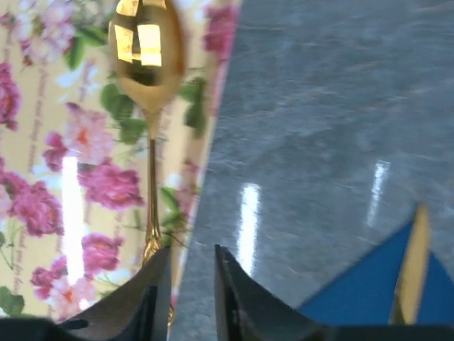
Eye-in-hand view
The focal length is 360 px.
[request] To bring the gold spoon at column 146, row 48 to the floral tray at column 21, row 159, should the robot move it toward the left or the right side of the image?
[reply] left
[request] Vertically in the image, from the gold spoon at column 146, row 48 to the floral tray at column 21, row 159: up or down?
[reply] down
